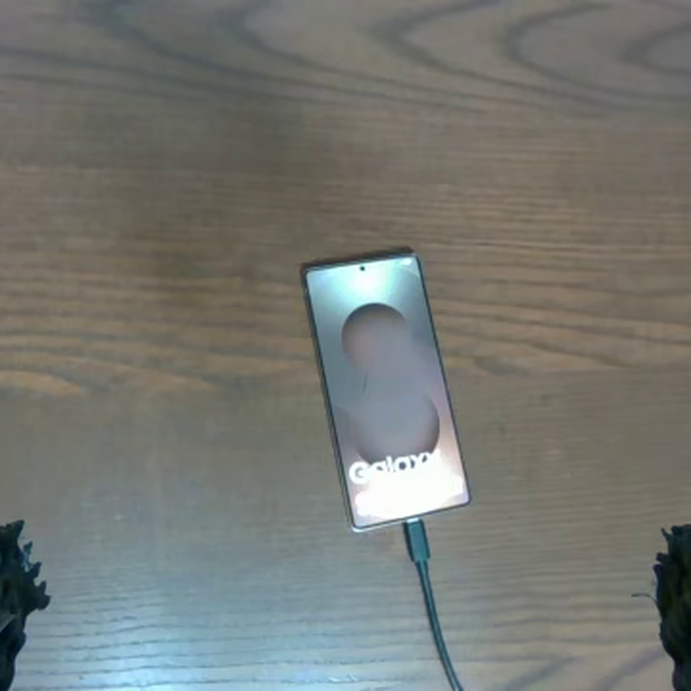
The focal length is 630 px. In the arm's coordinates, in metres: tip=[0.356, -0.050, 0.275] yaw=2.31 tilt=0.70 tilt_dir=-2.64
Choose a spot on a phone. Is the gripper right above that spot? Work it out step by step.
Phone: at (369, 309)
Going straight down, the gripper lands at: (231, 505)
Gap right in the image: about 0.079 m
Gap up in the image: about 0.120 m
Image right, in the arm's axes = (cos(yaw), sin(yaw)) = (cos(2.31), sin(2.31)) = (-0.674, 0.739)
Image up, in the arm's axes = (-sin(yaw), cos(yaw)) = (-0.739, -0.674)
Move = gap right * image right + gap up * image up = 0.079 * (-0.674, 0.739) + 0.120 * (-0.739, -0.674) = (-0.142, -0.022) m
Goal = tip + move = (0.356, -0.050) + (-0.142, -0.022) = (0.214, -0.072) m
Distance to move = sqrt((-0.142)^2 + (-0.022)^2) = 0.144 m
Lined up (within 0.02 m)? 0.144 >= 0.02, so no
